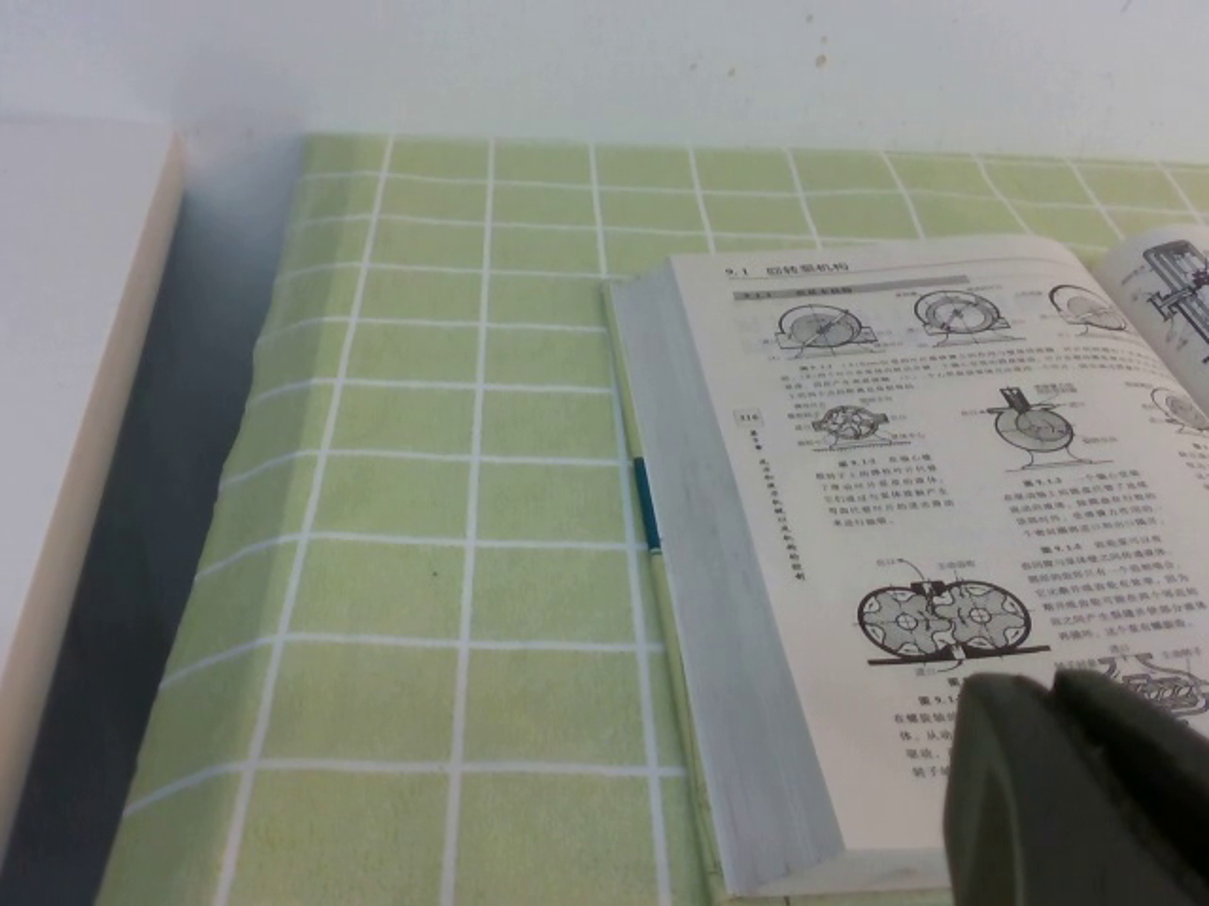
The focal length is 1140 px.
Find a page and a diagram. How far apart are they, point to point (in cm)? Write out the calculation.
Page: at (1157, 274), depth ≈ 45.4 cm
Diagram: at (807, 329), depth ≈ 42.1 cm
Gap across the image ≈ 14.5 cm
Depth gap = 45.4 − 42.1 = 3.3 cm
Straight-line distance = √(gap across the image² + depth gap²) = √(14.5² + 3.3²) = 14.9 cm
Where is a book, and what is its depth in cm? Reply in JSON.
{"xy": [920, 457], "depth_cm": 36.0}
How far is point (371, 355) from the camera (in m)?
0.427
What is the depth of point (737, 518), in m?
0.341
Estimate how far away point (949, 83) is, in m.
0.578
